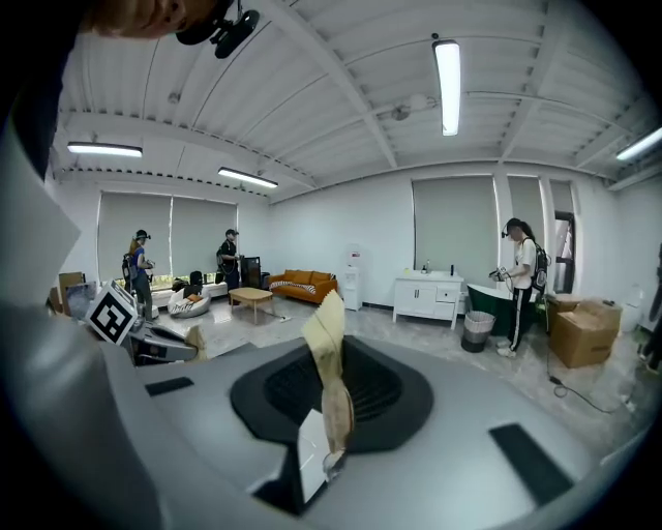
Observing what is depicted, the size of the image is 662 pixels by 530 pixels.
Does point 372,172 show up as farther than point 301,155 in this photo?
Yes

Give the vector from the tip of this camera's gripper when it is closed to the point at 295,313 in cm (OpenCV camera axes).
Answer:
(-78.0, 94.3, 275.6)

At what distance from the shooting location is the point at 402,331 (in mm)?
2082

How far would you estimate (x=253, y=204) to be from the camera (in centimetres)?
423.9

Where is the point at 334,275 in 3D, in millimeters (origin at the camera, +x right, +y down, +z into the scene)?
(-39, 336, 3568)

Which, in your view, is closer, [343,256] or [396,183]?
[396,183]

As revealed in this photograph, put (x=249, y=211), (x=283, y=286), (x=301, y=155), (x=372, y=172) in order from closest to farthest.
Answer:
(x=301, y=155)
(x=372, y=172)
(x=283, y=286)
(x=249, y=211)

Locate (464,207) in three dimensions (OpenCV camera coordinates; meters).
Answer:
(2.255, -0.943, 2.207)

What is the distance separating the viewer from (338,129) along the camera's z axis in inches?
72.76

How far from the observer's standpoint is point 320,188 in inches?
145.66

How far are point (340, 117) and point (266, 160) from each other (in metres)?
1.536

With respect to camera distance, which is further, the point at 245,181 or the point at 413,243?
the point at 245,181

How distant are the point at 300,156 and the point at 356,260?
2228mm

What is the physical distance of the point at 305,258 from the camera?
4005 mm

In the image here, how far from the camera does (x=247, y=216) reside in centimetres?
412.9

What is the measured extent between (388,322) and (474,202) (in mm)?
2581

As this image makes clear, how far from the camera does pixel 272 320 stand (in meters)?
2.509

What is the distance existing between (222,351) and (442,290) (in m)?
3.073

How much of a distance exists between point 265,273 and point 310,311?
7.596ft

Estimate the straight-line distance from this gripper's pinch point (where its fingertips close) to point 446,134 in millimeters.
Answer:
2345

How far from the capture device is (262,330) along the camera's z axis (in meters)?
2.141

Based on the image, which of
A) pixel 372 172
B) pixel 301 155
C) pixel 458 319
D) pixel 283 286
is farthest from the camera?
pixel 283 286

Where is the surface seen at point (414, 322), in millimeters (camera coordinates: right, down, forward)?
(1284, 1010, 2328)

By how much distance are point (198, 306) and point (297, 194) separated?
11.491ft

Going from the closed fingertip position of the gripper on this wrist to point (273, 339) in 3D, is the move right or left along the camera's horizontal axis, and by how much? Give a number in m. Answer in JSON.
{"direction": "left", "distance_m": 0.861}

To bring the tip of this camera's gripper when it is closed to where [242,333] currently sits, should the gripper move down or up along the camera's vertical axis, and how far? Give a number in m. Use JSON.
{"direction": "down", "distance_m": 1.030}

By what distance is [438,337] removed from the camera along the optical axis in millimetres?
1792
